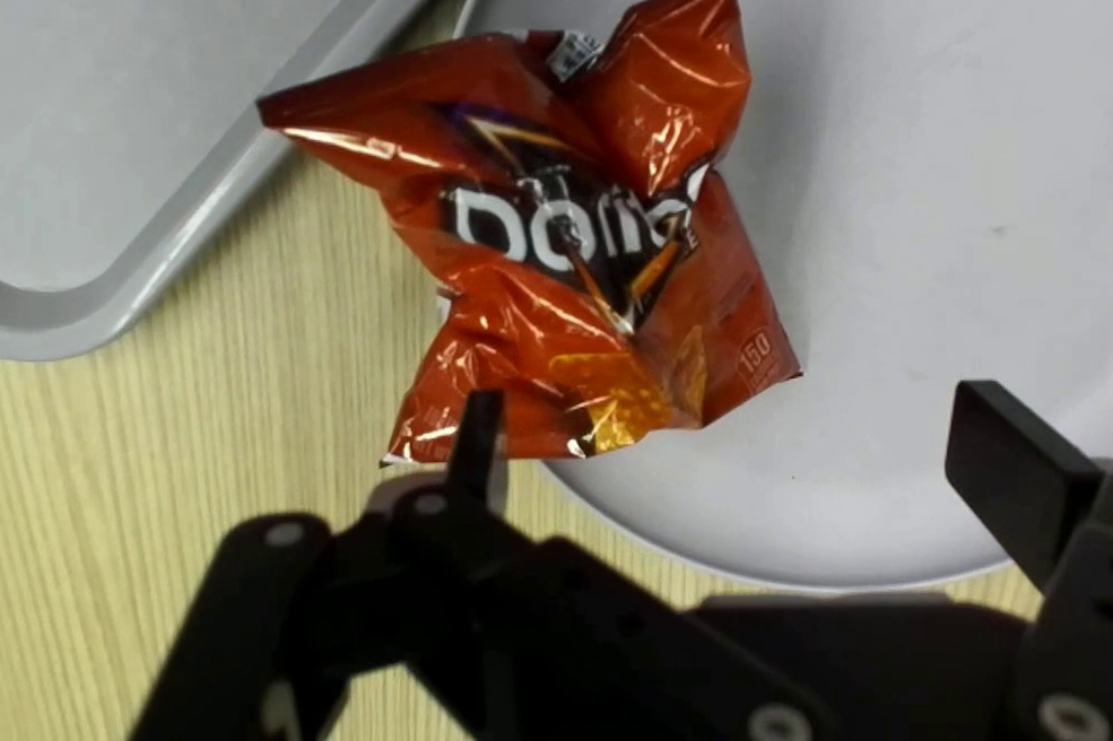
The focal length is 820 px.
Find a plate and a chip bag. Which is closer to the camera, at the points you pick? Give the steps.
Plate: at (1005, 168), depth ≈ 25.0 cm
Chip bag: at (533, 140), depth ≈ 17.9 cm
Depths: 17.9 < 25.0
Closer to the camera: chip bag
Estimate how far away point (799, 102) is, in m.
0.248
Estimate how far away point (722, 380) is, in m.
0.235
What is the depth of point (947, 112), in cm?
24.6
